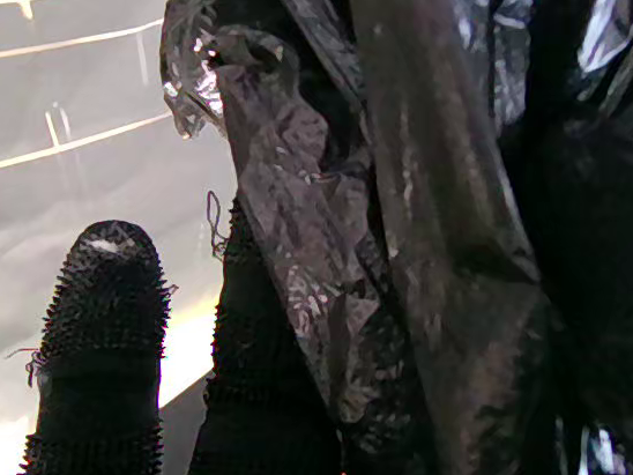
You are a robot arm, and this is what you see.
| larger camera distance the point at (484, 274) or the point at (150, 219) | The point at (150, 219). |
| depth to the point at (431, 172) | 6.9 centimetres. |
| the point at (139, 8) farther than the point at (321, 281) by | 46.6 centimetres. |
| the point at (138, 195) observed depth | 61.9 centimetres. |
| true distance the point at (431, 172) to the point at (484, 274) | 1.2 centimetres. |
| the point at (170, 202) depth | 64.8 centimetres. |
